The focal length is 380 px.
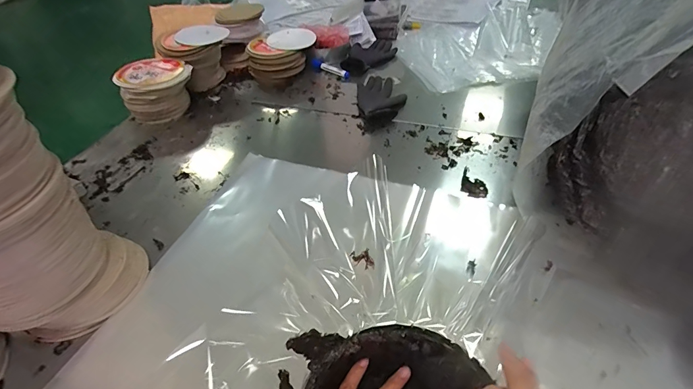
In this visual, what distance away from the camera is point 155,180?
2.417 feet

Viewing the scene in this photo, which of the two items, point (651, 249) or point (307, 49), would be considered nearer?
point (651, 249)

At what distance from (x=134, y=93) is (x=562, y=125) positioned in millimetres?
815

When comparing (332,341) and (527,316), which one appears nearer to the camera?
(332,341)

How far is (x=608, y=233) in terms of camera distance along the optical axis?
1.524 feet

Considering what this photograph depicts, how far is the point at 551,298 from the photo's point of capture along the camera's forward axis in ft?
1.725

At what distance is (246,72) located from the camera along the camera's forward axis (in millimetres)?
1045

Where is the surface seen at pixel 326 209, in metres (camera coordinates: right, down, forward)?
(-0.035, 0.026, 0.650)

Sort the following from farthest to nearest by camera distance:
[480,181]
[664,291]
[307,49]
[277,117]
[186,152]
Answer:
[307,49] → [277,117] → [186,152] → [480,181] → [664,291]

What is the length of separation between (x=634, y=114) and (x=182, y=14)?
1.333 m

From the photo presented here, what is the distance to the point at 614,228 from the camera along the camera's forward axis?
461mm

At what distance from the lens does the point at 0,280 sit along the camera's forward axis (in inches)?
15.43

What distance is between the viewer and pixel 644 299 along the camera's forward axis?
514mm

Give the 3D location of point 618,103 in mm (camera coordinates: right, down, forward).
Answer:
(332, -111, 467)

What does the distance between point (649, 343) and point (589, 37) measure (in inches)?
15.57

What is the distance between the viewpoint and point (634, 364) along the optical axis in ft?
1.501

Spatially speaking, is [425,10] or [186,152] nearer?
[186,152]

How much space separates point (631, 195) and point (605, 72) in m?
0.149

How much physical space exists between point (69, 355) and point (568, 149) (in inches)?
26.99

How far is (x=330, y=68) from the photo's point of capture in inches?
41.62

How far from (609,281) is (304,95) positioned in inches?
29.35

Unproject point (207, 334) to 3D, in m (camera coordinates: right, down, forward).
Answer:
(-0.179, 0.180, 0.480)

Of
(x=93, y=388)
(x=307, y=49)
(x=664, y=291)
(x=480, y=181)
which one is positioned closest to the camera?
(x=93, y=388)
